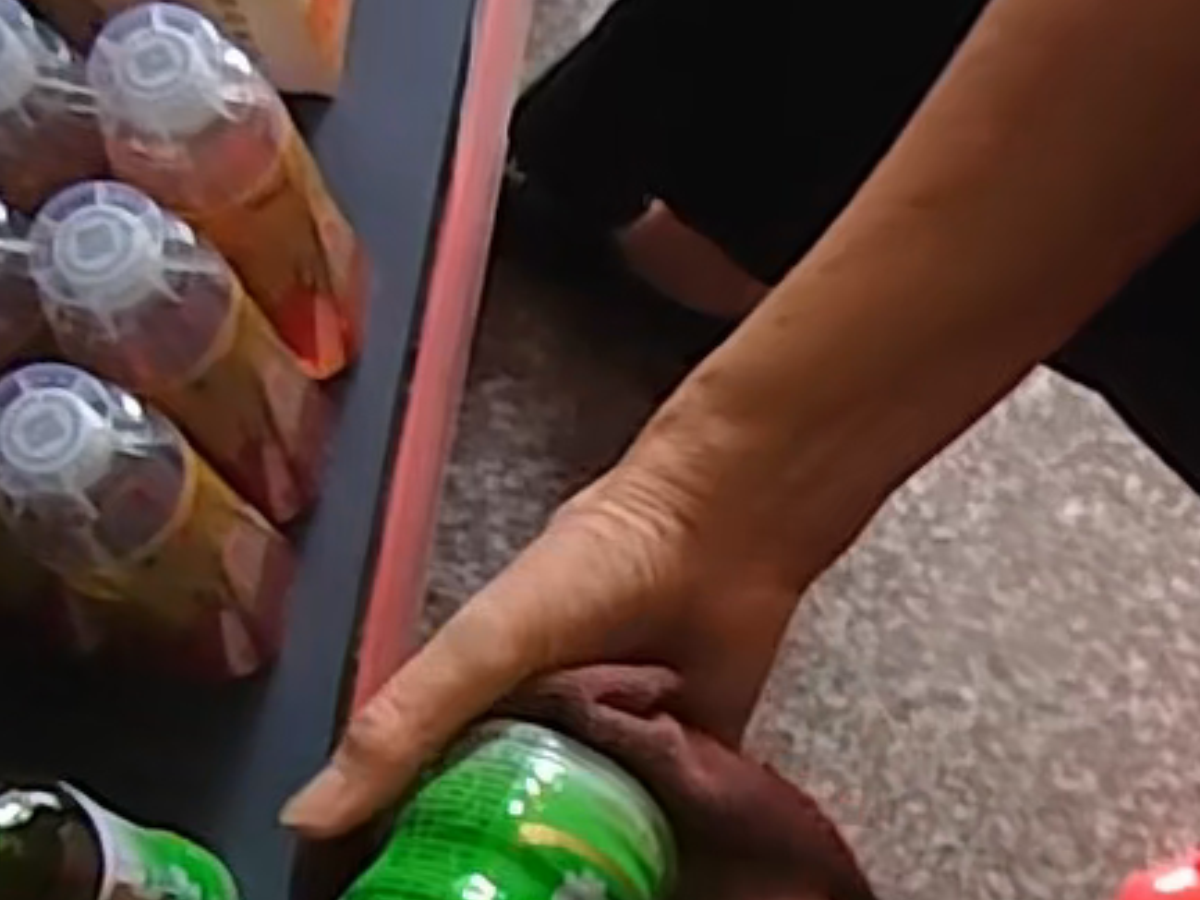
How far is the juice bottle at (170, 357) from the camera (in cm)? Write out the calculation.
Opposite edges: (32, 217), (324, 448)
Actual span ≈ 14.2 cm
Span in pixels = √((324 − 32)² + (448 − 217)²) = 372 px
Focal length ≈ 1590 px
Distance = focal length × actual span / span in pixels = 1590 × 14.2 / 372 = 60.7 cm
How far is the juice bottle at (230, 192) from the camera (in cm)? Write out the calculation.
Opposite edges: (92, 42), (361, 318)
Actual span ≈ 15.0 cm
Span in pixels = √((361 − 92)² + (318 − 42)²) = 385 px
Distance = focal length × actual span / span in pixels = 1590 × 15.0 / 385 = 61.9 cm
